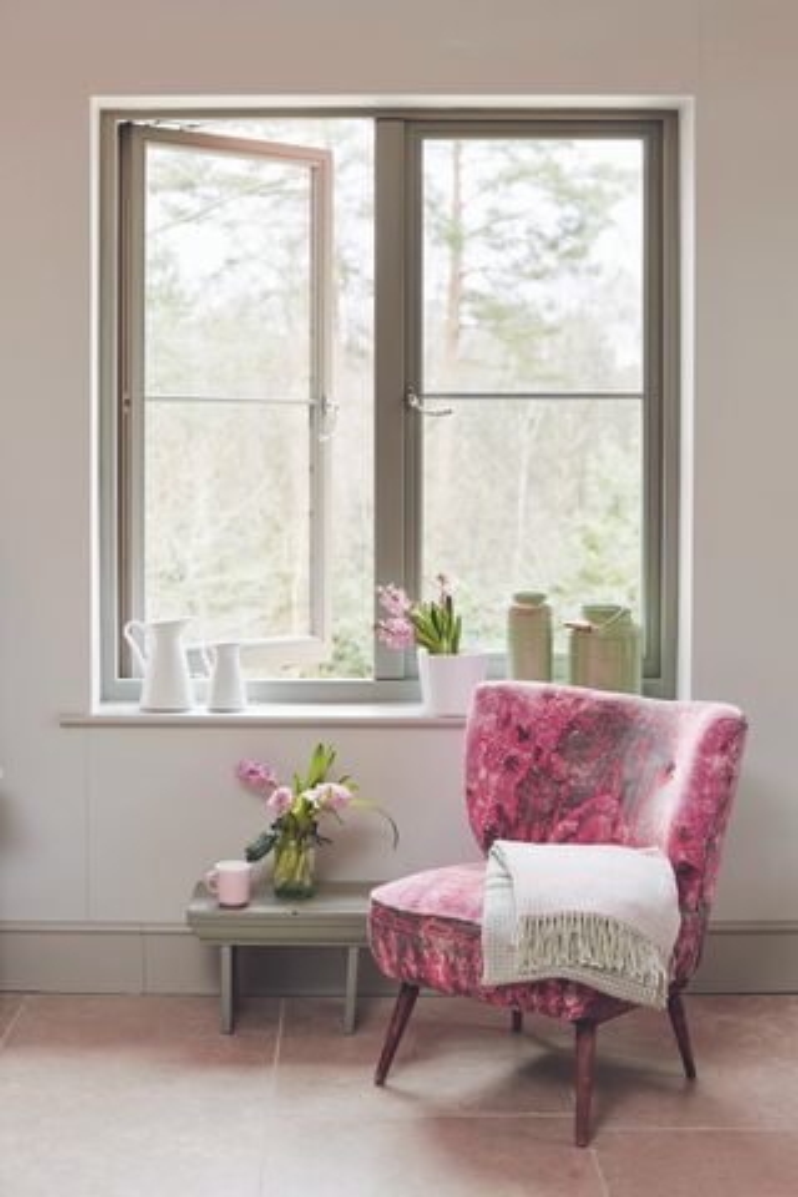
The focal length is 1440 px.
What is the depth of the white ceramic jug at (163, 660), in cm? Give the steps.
Edge pixels: (158, 619), (158, 713)
Actual size ≈ 23.5 cm
Size in the image = 713 − 619 = 94 px
Distance from the camera = focal length × actual size / size in the image = 1440 × 23.5 / 94 = 360.0 cm
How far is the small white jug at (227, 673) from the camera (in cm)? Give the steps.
Edge pixels: (227, 642), (227, 713)
Actual size ≈ 18.1 cm
Size in the image = 713 − 642 = 71 px
Distance from the camera = focal length × actual size / size in the image = 1440 × 18.1 / 71 = 367.1 cm
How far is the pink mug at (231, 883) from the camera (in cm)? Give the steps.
Edge pixels: (229, 859), (229, 907)
Actual size ≈ 11.1 cm
Size in the image = 907 − 859 = 48 px
Distance from the camera = focal length × actual size / size in the image = 1440 × 11.1 / 48 = 333.0 cm
